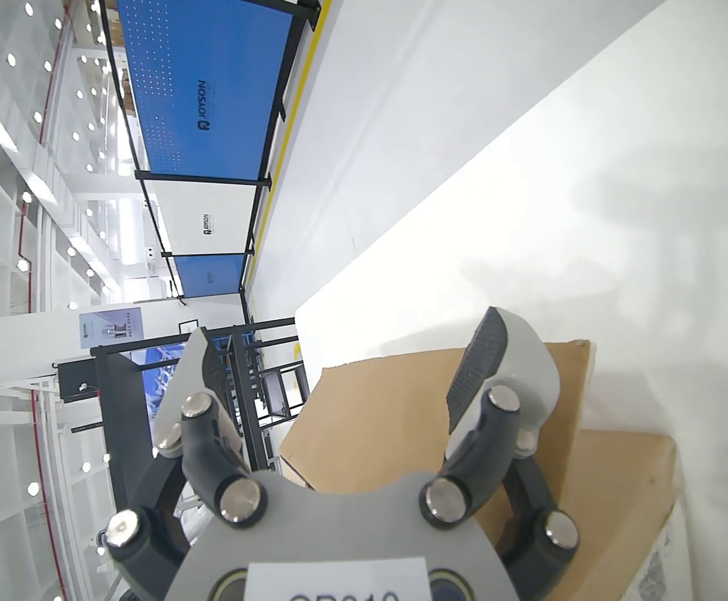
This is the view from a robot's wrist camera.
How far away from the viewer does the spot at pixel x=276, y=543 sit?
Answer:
Roughly 0.054 metres.
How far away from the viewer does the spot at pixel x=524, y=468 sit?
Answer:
Roughly 0.074 metres.
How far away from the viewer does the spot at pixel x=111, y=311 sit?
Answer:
Roughly 2.836 metres.
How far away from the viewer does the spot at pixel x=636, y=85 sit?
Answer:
Roughly 0.133 metres.
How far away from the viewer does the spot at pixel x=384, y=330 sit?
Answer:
Roughly 0.397 metres.
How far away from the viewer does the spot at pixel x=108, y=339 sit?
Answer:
Roughly 2.710 metres.
